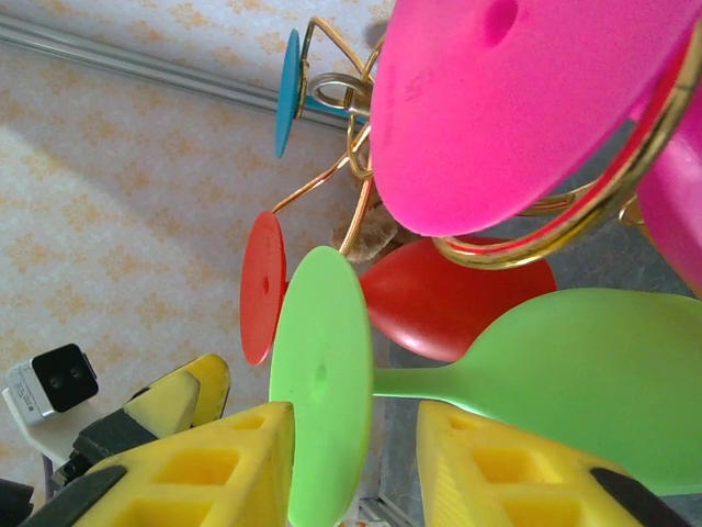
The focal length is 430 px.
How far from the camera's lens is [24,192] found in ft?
2.11

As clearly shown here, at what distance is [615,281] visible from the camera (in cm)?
40.3

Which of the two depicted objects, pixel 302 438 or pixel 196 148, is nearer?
pixel 302 438

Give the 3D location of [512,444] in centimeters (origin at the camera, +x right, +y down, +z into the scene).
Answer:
(2.6, 3.1, 7.1)

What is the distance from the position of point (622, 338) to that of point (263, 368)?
27.87 inches

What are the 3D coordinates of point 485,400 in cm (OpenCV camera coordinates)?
(3.8, 4.1, 12.6)

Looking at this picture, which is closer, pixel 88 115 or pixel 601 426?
pixel 601 426

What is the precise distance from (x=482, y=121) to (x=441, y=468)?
55 mm

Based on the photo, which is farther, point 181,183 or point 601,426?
point 181,183

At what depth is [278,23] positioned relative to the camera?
0.61 meters

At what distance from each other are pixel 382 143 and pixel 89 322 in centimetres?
71.8

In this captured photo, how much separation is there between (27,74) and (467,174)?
33.05 inches

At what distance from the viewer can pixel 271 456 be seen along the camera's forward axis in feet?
0.23

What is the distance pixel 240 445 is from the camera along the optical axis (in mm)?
71

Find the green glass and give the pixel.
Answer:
(318,373)

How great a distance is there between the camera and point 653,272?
1.219ft

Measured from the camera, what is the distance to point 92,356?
65.9 centimetres

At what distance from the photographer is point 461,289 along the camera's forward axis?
0.23 metres
